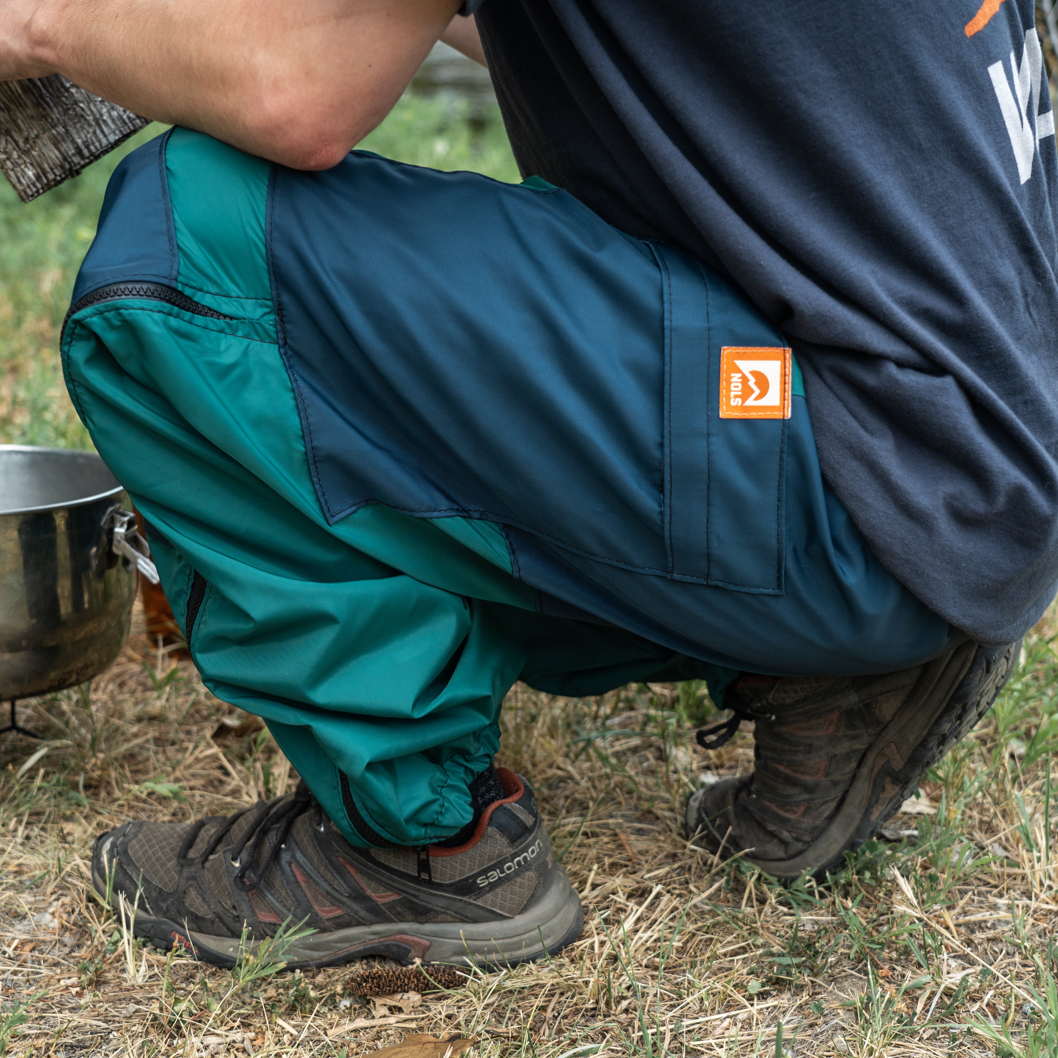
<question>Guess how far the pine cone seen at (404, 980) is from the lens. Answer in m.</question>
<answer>1.021m</answer>
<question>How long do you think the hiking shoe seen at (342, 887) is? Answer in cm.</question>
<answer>30.4cm</answer>
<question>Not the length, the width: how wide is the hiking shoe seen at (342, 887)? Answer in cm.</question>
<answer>11.1cm</answer>
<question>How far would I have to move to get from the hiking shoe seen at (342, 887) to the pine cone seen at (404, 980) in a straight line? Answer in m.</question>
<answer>0.070m</answer>
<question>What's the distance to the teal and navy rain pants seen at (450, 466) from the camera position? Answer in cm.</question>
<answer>95.4cm</answer>
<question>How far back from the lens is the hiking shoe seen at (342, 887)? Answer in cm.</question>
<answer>104.5cm</answer>
